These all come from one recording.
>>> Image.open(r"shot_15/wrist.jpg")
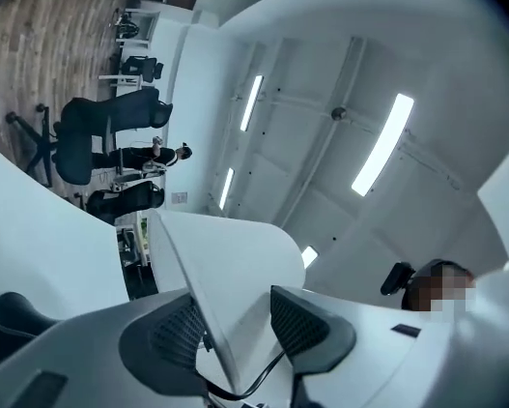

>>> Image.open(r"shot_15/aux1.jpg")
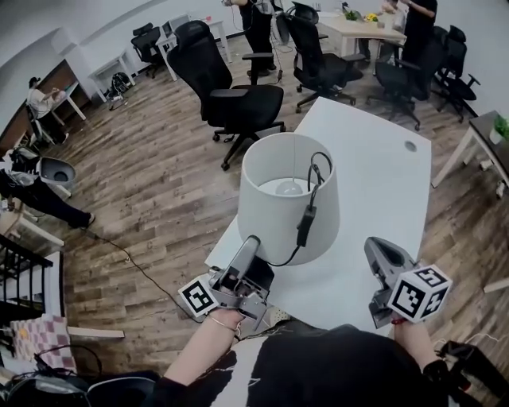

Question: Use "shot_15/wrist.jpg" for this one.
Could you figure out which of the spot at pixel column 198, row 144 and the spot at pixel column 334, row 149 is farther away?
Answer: the spot at pixel column 198, row 144

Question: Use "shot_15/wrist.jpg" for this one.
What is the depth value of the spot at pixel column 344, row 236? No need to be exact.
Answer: Roughly 244 cm from the viewpoint.

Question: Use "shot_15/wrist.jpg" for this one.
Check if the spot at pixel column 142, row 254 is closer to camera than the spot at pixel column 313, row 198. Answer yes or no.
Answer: Yes

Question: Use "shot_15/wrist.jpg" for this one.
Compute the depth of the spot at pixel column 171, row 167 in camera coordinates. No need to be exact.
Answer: About 390 cm.

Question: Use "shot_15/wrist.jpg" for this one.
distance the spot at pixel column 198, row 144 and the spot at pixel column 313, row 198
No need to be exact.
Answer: Around 347 cm.

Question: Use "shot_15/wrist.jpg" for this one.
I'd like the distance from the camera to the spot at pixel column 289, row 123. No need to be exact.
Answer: The spot at pixel column 289, row 123 sits about 301 cm away.

